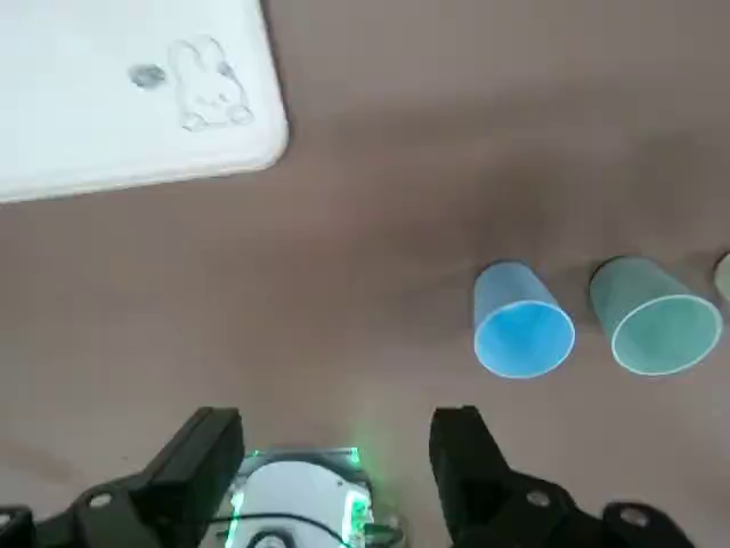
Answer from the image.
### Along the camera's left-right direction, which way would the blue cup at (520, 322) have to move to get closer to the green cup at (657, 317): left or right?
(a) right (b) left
(a)

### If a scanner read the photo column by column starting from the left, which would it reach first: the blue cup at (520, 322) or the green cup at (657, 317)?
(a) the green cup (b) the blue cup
(b)

